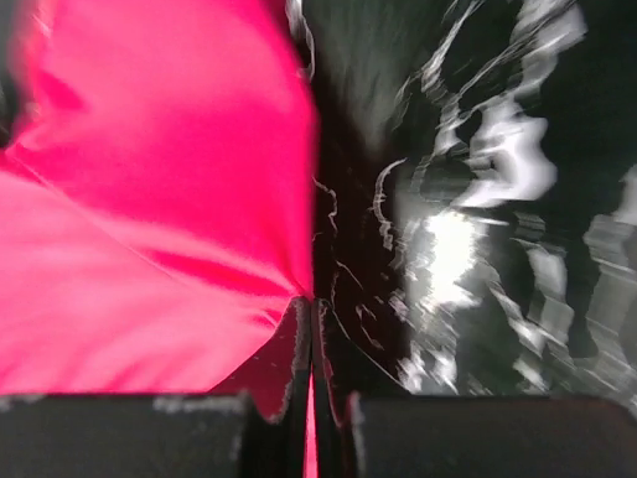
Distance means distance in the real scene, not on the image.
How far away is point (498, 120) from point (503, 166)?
0.018 m

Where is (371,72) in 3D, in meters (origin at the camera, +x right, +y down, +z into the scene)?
(0.021, -0.065, 0.191)

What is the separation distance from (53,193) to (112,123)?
0.055 m

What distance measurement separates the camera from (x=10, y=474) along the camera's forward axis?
0.030m

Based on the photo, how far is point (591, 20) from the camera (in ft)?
0.527

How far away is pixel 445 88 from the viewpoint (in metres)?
0.184

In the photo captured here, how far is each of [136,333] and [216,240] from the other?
7.4 cm

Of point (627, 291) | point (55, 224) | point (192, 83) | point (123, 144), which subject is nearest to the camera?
point (627, 291)

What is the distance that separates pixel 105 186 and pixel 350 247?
125 millimetres

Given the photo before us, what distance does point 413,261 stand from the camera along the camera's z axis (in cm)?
21.5

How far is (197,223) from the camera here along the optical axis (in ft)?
0.751

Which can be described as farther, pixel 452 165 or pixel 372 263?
pixel 372 263

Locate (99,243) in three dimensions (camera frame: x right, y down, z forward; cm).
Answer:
(-11.3, 0.2, 25.0)

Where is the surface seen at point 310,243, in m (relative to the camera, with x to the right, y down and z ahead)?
(-0.004, 0.002, 0.221)

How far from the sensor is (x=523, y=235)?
0.637ft

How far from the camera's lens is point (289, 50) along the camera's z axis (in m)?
0.196

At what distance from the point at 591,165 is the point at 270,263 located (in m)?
0.135

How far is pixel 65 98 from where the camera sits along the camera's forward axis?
0.768 ft

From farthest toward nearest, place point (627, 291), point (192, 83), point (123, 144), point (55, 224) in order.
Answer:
1. point (55, 224)
2. point (123, 144)
3. point (192, 83)
4. point (627, 291)

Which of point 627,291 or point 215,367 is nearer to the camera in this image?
point 627,291

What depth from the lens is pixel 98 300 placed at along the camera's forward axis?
258mm

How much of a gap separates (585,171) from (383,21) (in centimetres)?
9.3

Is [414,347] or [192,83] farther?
[414,347]
